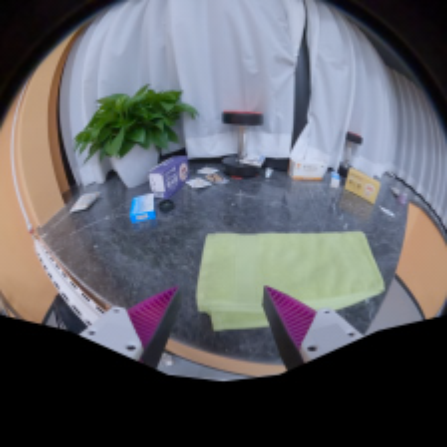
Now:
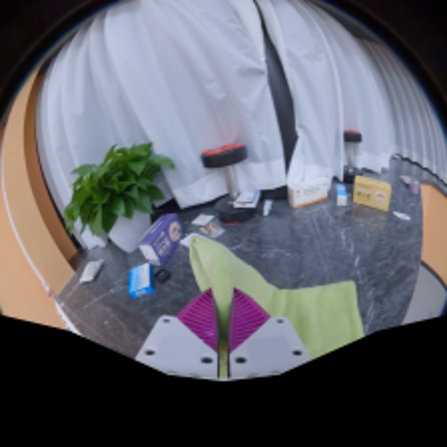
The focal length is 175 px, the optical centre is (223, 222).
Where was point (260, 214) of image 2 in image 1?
[262, 176]
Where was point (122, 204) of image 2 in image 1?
[143, 134]
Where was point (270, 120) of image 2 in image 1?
[288, 102]
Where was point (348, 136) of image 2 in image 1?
[350, 136]
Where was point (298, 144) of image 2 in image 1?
[306, 128]
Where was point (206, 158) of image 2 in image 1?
[227, 115]
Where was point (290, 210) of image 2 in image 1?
[288, 179]
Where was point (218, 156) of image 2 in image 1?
[240, 115]
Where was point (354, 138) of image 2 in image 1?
[355, 139]
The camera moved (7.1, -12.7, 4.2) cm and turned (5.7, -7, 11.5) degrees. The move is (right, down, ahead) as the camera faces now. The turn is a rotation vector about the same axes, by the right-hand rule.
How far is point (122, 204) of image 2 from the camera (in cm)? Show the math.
In image 1: (143, 134)
Lens distortion: too large to triangulate
Depth by eye ≈ 47.0 cm
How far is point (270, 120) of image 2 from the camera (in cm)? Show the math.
In image 1: (288, 102)
Lens distortion: too large to triangulate
Depth by eye ≈ 52.6 cm
